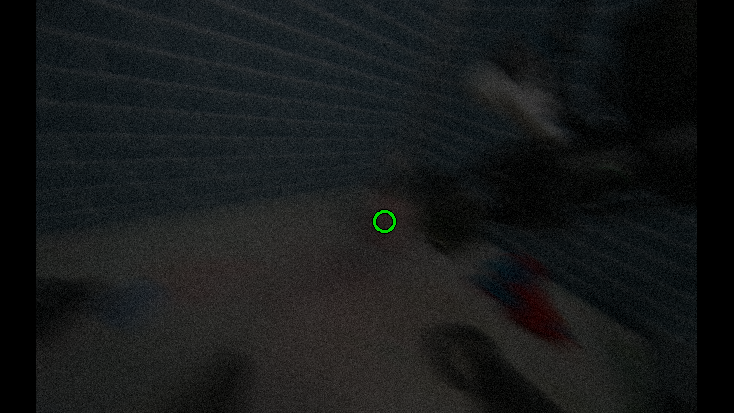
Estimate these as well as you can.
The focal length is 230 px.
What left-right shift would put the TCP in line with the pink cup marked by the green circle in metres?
right 0.051

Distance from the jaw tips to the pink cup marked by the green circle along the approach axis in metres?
0.357

